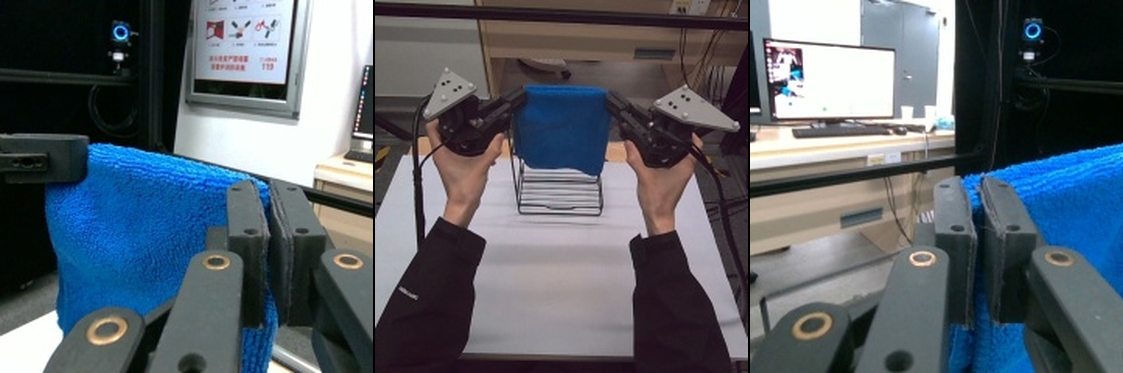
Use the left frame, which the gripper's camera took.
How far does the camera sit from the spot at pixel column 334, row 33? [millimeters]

1331

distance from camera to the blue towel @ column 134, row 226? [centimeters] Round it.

17

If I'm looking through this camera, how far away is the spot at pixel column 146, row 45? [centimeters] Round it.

146

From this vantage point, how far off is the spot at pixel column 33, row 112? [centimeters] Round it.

138

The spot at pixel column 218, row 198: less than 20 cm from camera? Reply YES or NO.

YES

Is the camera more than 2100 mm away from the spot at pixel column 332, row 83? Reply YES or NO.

NO

